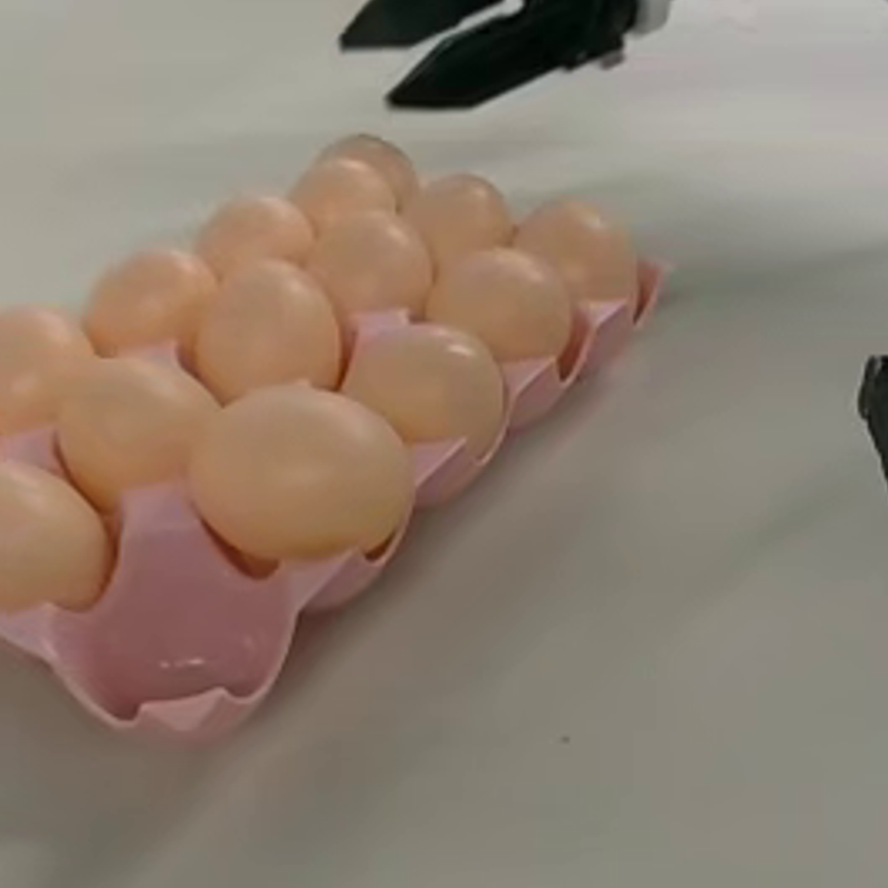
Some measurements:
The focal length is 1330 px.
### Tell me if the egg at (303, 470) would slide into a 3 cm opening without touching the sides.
no

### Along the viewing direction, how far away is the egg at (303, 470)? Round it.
26 cm

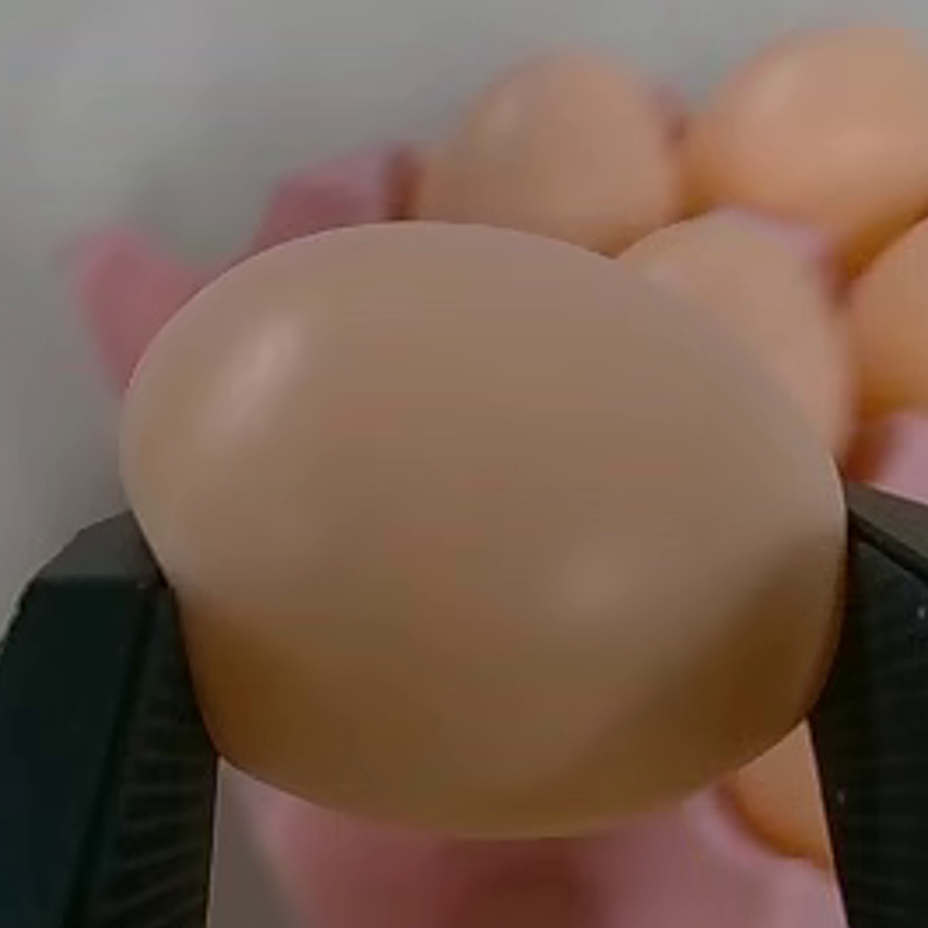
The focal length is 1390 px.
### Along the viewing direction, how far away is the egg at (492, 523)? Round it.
8 cm

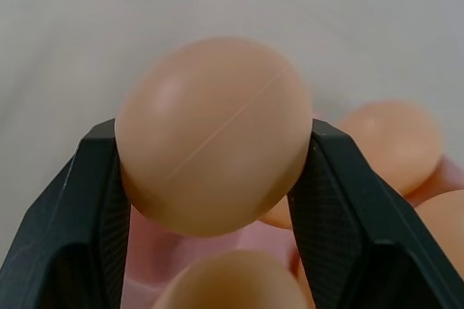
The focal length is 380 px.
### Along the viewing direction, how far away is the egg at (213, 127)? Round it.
7 cm

